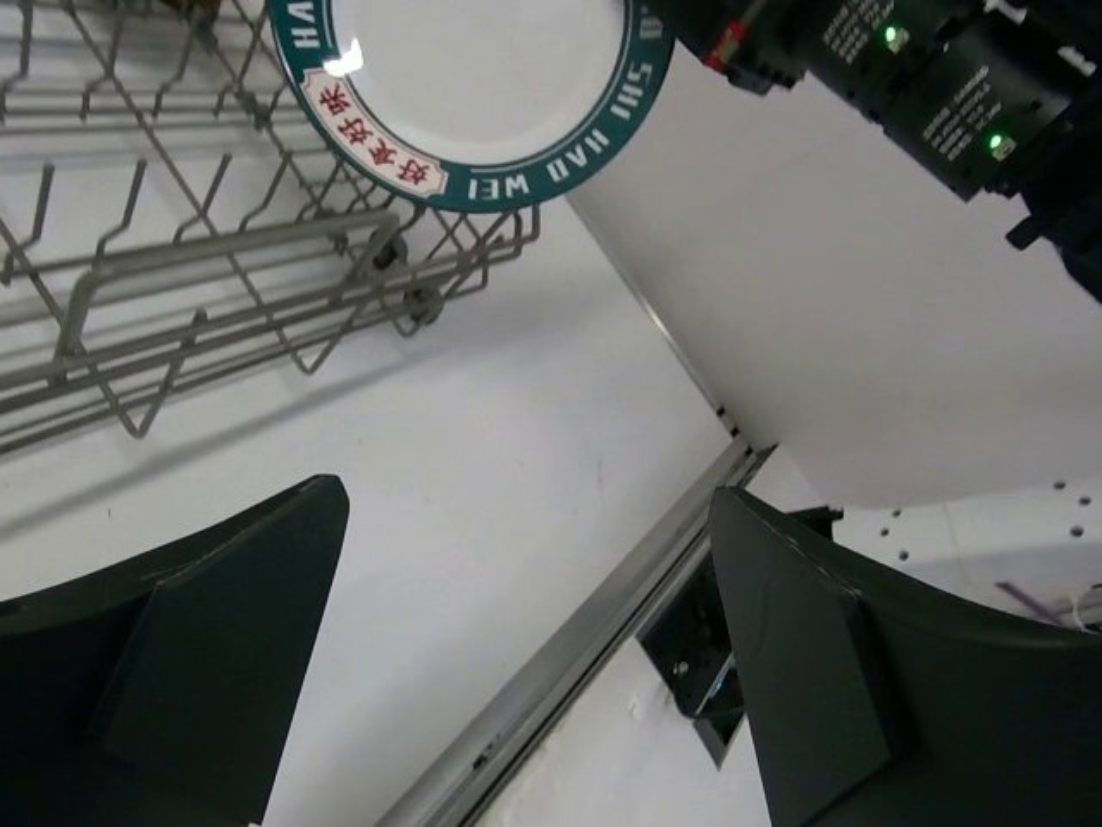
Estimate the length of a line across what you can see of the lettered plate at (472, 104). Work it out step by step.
True size ≈ 17.5 cm
Edge pixels: (303, 105), (650, 105)
Size in pixels = 650 − 303 = 347 px
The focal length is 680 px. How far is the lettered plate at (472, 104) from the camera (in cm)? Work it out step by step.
Distance from the camera = focal length × true size ÷ size in pixels = 680 × 17.5 ÷ 347 = 34.3 cm
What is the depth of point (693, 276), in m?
0.82
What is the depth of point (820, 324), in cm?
75.5
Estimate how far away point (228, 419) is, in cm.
42.2
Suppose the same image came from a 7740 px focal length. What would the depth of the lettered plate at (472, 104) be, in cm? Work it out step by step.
Distance from the camera = focal length × true size ÷ size in pixels = 7740 × 17.5 ÷ 347 = 390.3 cm
